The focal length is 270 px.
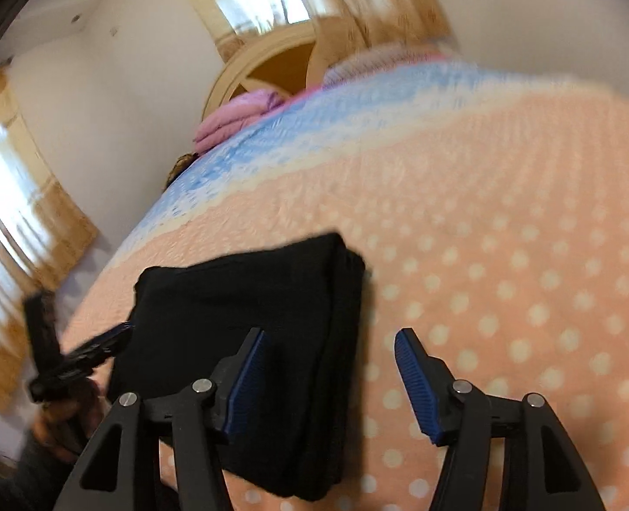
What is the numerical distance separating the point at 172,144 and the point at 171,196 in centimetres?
138.3

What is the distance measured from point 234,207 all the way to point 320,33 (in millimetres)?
1590

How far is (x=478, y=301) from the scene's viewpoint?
0.347 feet

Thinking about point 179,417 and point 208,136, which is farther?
point 208,136

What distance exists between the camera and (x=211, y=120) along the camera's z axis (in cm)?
145.6

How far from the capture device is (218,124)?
143.8 centimetres

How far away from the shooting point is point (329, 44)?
132.3cm

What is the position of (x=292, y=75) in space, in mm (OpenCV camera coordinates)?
(-168, -1233, 1530)

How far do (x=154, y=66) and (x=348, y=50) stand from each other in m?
1.588

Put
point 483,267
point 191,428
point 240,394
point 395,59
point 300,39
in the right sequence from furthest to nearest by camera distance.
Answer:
point 300,39, point 395,59, point 483,267, point 240,394, point 191,428

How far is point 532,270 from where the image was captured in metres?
0.094

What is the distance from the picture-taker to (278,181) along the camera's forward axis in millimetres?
422

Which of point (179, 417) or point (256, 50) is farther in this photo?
point (256, 50)

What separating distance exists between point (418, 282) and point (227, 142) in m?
1.451

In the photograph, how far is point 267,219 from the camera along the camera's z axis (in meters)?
0.316

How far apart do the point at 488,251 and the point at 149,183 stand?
255.7 cm

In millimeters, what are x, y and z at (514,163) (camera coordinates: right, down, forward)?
(152, -73, 155)

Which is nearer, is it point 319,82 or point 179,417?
point 179,417

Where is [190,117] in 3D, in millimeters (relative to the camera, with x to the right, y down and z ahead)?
(-1038, -1145, 1847)

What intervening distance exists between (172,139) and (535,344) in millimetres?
2594

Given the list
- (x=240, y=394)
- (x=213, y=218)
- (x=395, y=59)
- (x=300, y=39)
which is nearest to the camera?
(x=240, y=394)

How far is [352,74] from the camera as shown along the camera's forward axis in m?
1.210

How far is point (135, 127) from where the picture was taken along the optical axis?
74.30 inches
